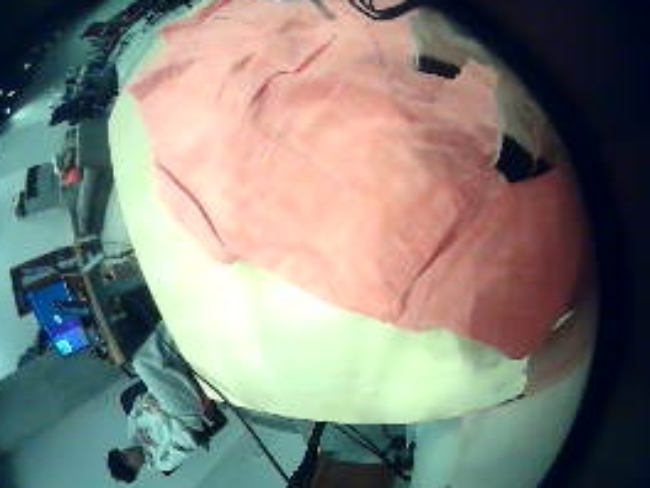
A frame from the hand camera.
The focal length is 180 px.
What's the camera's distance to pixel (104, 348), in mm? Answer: 664
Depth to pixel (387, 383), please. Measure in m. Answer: 0.14
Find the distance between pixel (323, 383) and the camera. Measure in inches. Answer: 6
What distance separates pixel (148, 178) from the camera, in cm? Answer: 20
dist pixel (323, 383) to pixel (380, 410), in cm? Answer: 7
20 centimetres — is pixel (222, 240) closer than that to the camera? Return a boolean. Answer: true
